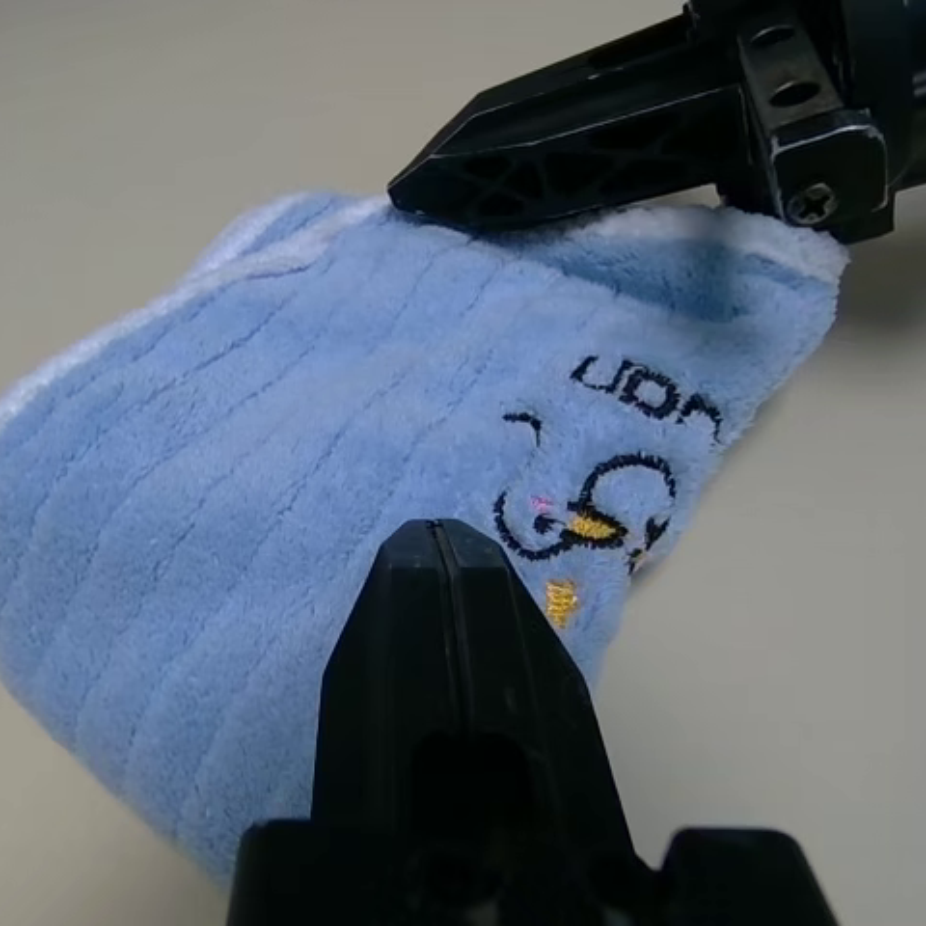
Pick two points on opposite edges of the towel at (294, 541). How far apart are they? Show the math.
Physical span ≈ 16.9 cm
Edges: (44, 725), (741, 214)
Apparent span = √((741 - 44)² + (725 - 214)²) = 864 px
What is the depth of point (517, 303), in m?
0.160
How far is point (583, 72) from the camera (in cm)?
16.0
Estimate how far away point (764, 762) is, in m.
0.126
